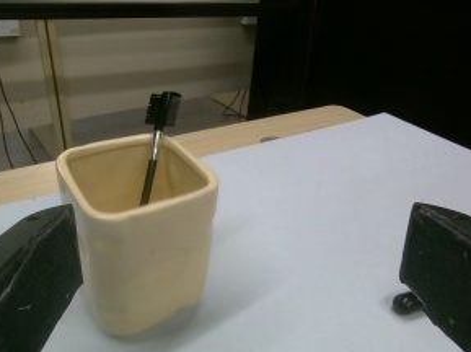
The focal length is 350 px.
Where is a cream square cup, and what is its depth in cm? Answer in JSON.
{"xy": [139, 245], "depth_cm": 19.2}
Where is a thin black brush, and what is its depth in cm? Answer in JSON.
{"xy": [157, 139], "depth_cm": 24.7}
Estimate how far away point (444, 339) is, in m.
0.262
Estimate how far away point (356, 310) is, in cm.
27.7
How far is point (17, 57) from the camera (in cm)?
119.4
